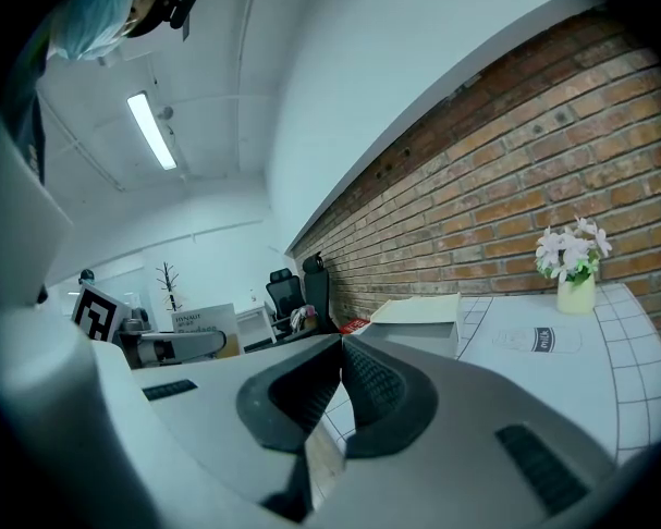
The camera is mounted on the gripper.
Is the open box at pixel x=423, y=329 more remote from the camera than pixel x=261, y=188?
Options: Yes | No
No
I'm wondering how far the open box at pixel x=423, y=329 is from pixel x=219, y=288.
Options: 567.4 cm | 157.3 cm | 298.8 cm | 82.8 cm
298.8 cm
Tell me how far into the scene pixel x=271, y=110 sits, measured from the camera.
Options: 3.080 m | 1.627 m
1.627 m
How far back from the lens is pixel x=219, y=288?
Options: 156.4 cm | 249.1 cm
249.1 cm
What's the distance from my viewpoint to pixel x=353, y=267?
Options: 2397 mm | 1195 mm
1195 mm
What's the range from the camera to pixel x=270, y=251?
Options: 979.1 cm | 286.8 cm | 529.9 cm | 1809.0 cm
286.8 cm
